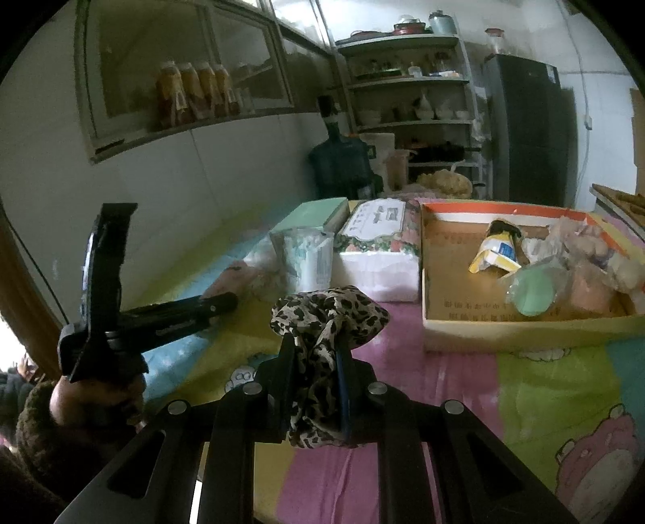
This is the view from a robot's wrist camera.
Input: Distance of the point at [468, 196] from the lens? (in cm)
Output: roughly 104.7 cm
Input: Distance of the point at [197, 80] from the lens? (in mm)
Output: roughly 418 mm
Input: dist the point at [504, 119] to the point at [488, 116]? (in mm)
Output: roughly 374 mm
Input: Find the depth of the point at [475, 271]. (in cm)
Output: roughly 21.8 cm
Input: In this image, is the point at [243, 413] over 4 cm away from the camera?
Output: yes
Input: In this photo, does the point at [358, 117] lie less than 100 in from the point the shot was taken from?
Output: yes
